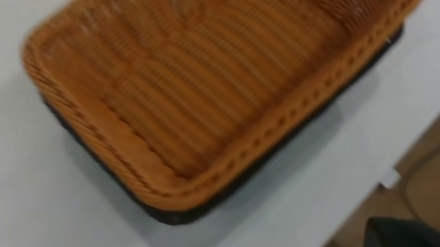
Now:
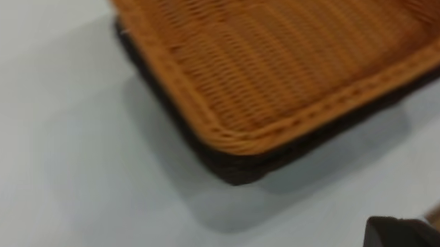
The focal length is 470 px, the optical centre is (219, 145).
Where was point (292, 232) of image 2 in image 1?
[249, 246]
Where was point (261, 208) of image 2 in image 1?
[216, 230]
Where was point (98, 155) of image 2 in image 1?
[49, 213]
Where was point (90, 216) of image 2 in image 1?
out of view
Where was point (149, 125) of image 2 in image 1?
[92, 170]
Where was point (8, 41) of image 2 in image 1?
out of view
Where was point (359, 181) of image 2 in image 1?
[303, 181]
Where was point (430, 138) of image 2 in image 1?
[361, 124]
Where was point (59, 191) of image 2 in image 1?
out of view
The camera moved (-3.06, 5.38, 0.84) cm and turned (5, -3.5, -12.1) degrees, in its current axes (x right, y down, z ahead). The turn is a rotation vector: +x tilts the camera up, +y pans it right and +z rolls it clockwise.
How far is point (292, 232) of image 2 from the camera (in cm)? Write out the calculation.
Match in image 1: (249, 246)
Lens distortion: small
With the camera's turn undone = (249, 246) rotated by (-5, 3.5, 12.1) degrees = (252, 297)
Disparity in y = 297 - 232 = 65 px
Pixels from centre = 297 - 145 = 152 px
Depth = (focal length * move down - pixels from centre * move ahead) / disparity = (470 * 5.38 - 152 * 0.84) / 65 = (2528.6 - 127.68) / 65 = 2400.92 / 65 = 36.9 cm
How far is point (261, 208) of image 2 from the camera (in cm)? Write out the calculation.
Match in image 1: (216, 230)
Lens distortion: small
With the camera's turn undone = (216, 230) rotated by (-5, 3.5, 12.1) degrees = (222, 273)
Disparity in y = 273 - 208 = 65 px
Pixels from centre = 273 - 145 = 128 px
Depth = (focal length * move down - pixels from centre * move ahead) / disparity = (470 * 5.38 - 128 * 0.84) / 65 = (2528.6 - 107.52) / 65 = 2421.08 / 65 = 37.2 cm
